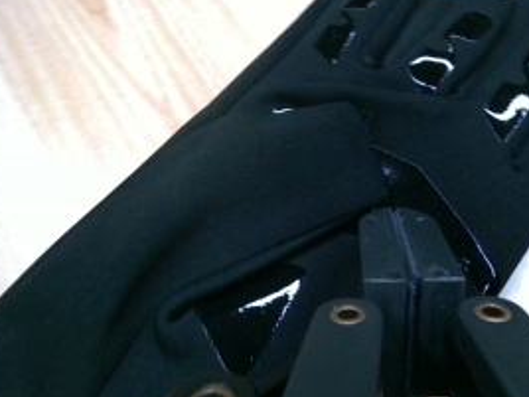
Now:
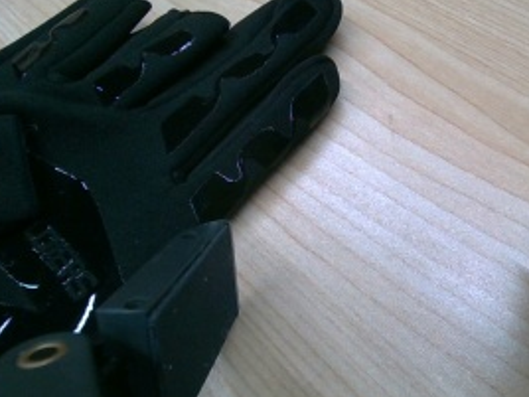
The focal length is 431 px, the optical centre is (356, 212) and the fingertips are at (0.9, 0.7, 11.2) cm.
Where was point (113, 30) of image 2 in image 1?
[402, 10]
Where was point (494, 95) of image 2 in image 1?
out of view
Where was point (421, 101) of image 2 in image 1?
out of view
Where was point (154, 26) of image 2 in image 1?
[432, 5]
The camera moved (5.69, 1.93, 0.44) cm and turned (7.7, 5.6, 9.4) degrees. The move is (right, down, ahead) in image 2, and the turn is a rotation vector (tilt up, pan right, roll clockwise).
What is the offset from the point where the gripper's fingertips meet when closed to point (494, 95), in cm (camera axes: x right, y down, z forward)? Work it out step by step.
In image 1: out of view, so can't triangulate
Estimated depth ≈ 13.7 cm
Right of the camera = (x - centre x) × depth / focal length = (494 - 356) × 13.7 / 431 = 4.4 cm
Down from the camera = (y - centre y) × depth / focal length = (95 - 212) × 13.7 / 431 = -3.7 cm
From the fingertips = (right, down, depth) - fingertips = (4.4, -3.7, 13.7) - (0.9, 0.7, 11.2) = (3.5, -4.4, 2.5) cm
Between the fingers? no
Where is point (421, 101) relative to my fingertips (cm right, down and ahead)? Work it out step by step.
In image 1: out of view, so can't triangulate
Estimated depth ≈ 13.5 cm
Right of the camera = (x - centre x) × depth / focal length = (421 - 356) × 13.5 / 431 = 2.0 cm
Down from the camera = (y - centre y) × depth / focal length = (101 - 212) × 13.5 / 431 = -3.5 cm
From the fingertips = (right, down, depth) - fingertips = (2.0, -3.5, 13.5) - (0.9, 0.7, 11.2) = (1.1, -4.2, 2.3) cm
Between the fingers? no
